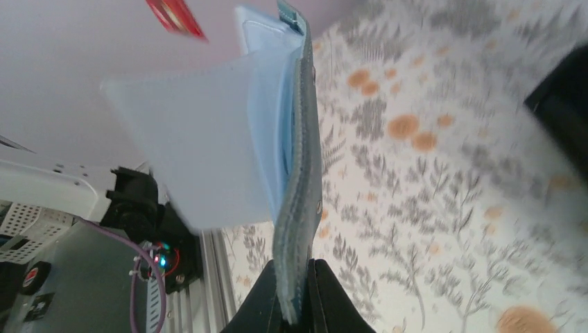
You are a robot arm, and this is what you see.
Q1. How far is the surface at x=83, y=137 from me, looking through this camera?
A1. 67.3 cm from the camera.

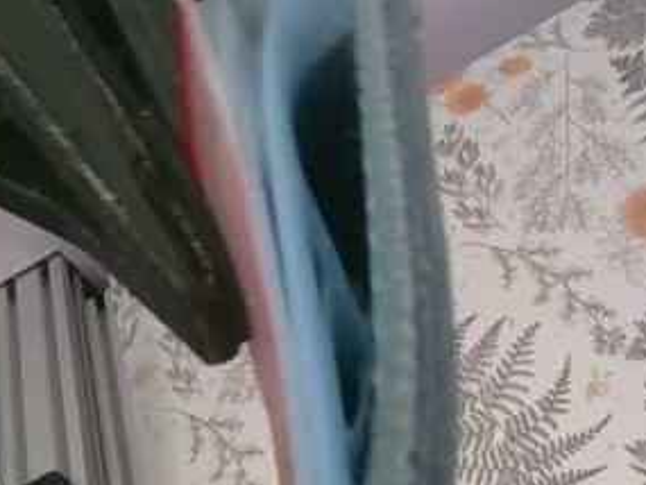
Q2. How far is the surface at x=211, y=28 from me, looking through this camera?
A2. 9.5 cm from the camera.

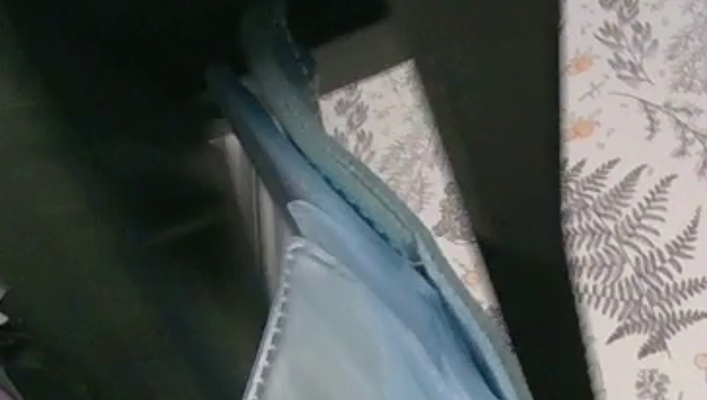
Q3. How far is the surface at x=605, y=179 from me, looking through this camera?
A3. 48.5 cm from the camera.

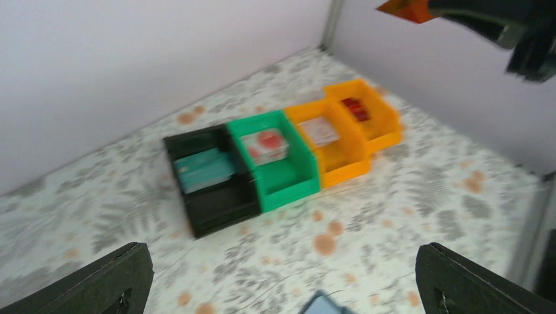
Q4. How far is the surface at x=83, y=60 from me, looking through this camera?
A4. 44.3 cm from the camera.

